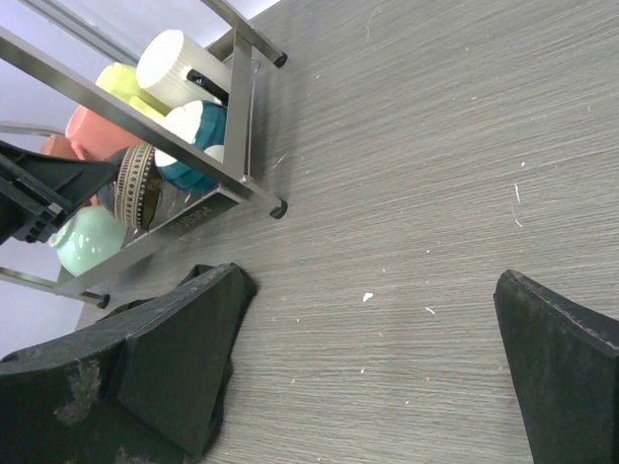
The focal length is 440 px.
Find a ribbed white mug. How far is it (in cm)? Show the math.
Pixel: (175, 58)
Endpoints: (146, 48), (219, 102)
Apparent size = √((219 - 146)² + (102 - 48)²) = 91 px
Real size ≈ 11.2 cm
Depth = focal length · real size / apparent size = 440 · 11.2 / 91 = 54.2 cm
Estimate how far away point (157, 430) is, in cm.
9.4
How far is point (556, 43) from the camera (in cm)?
37.2
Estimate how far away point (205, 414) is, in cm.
12.0
